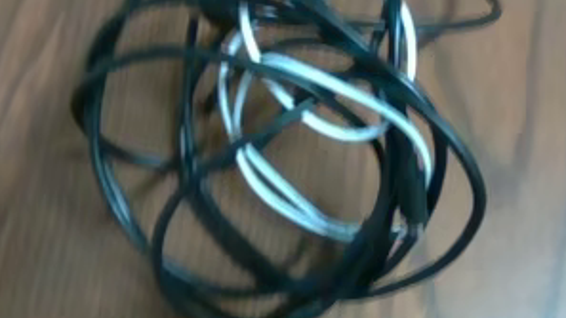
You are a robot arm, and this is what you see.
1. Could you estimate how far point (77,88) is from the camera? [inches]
12.3 in
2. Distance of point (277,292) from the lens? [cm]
27.3 cm
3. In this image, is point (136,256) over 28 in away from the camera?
no
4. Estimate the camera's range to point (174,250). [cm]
28.4 cm
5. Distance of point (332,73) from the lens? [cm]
28.6 cm
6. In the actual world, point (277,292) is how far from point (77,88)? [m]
0.140 m
